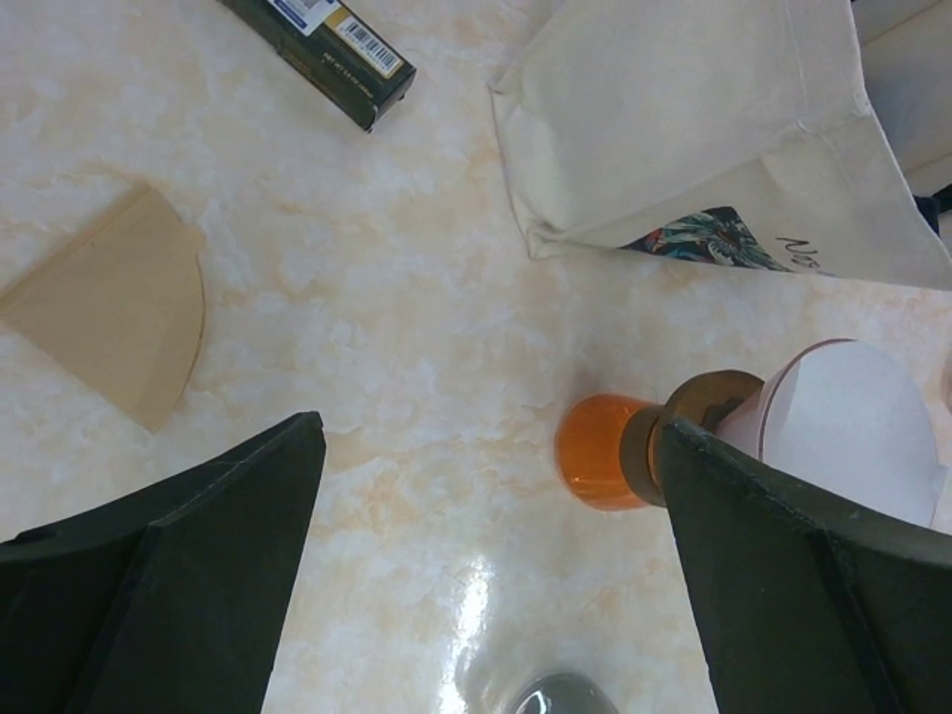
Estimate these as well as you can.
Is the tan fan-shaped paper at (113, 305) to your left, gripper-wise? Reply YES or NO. YES.
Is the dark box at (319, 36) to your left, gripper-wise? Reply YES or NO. YES.
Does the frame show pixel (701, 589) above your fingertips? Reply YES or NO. NO.
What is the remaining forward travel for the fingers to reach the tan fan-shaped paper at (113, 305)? About 0.168 m.
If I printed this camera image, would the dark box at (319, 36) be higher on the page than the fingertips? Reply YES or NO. YES.
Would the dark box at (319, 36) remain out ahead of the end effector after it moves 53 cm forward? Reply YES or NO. NO.
